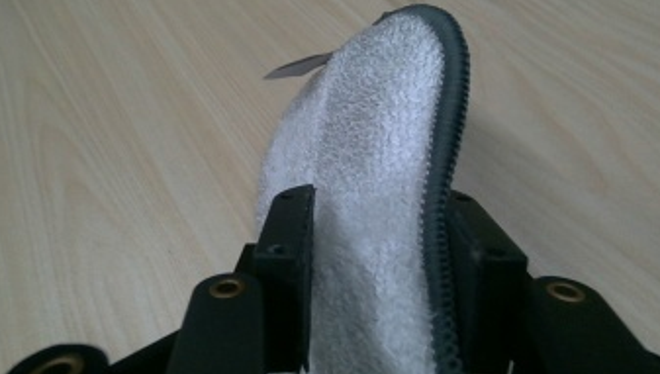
Prompt: Depth estimate for pixel (641, 100), please.
Response: 17 cm

Prompt: Of the small tag at pixel (298, 67) and pixel (177, 280), which one is farther from the camera?
Response: the small tag at pixel (298, 67)

Prompt: How long would a straight line from pixel (110, 267) to the small tag at pixel (298, 67) be?
Response: 12 cm

Prompt: What depth would a depth sensor at the camera report for pixel (112, 108)?
Response: 21 cm

Prompt: distance from camera to pixel (130, 192)?
Response: 19 cm

Prompt: What's the camera depth reading for pixel (110, 267)?
Response: 17 cm

Prompt: Quick one: depth of pixel (51, 163)?
Response: 20 cm

Prompt: distance camera pixel (592, 10)
Response: 19 cm

